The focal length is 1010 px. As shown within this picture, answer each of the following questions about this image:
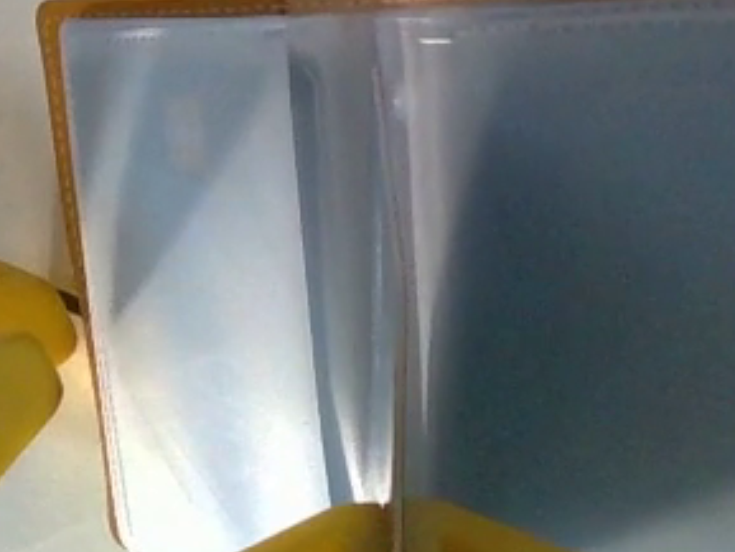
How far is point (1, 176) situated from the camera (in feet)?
0.698

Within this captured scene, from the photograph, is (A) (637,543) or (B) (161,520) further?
(B) (161,520)

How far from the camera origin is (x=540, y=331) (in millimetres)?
113

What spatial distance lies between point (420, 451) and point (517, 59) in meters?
0.051

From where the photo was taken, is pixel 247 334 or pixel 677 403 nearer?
pixel 677 403

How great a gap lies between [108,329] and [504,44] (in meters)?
0.092

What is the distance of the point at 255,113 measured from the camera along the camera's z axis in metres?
0.135

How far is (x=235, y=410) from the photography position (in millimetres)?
151

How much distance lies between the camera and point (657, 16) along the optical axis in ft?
0.316

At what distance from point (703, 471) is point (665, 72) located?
4.0 cm

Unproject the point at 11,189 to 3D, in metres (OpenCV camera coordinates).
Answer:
(-0.075, -0.018, 0.211)

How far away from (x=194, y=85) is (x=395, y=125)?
3.6cm

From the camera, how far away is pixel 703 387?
0.331 feet

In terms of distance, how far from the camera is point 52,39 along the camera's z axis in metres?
0.182

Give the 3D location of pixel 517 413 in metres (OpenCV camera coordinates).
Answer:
(0.017, 0.016, 0.117)

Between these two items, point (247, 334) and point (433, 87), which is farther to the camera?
point (247, 334)

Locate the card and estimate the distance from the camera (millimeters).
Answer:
(395, 334), 127 millimeters

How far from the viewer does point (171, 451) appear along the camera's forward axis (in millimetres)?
165
